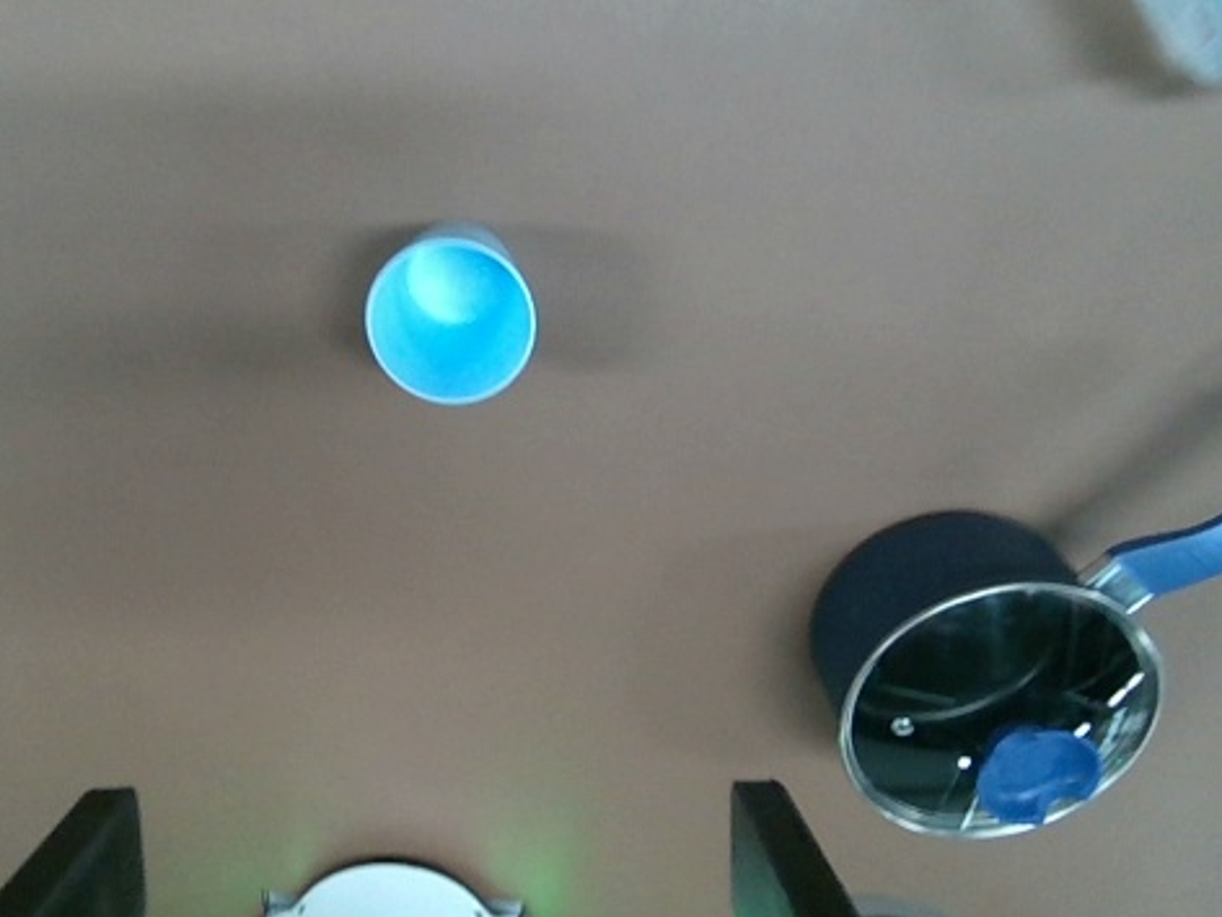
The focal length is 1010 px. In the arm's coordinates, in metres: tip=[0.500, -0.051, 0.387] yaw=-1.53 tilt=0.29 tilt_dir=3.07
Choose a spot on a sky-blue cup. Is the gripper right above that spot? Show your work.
Sky-blue cup: pixel (451, 304)
Spot straight below the gripper: (500, 249)
Error right in the image ≈ -0.026 m
Error up in the image ≈ -0.027 m
Image right, in the arm's axes = (cos(yaw), sin(yaw)) = (cos(-1.53), sin(-1.53)) = (0.041, -0.999)
Image up, in the arm's axes = (-sin(yaw), cos(yaw)) = (0.999, 0.041)
Move = error right × image right + error up × image up = -0.026 × (0.041, -0.999) + (-0.027) × (0.999, 0.041) = (-0.028, 0.025) m
New position = tip + move = (0.500, -0.051) + (-0.028, 0.025) = (0.472, -0.026) m
Distance to move = √((-0.028)² + 0.025²) = 0.038 m
Lined up (within 0.02 m)? 0.038 ≥ 0.02, so no
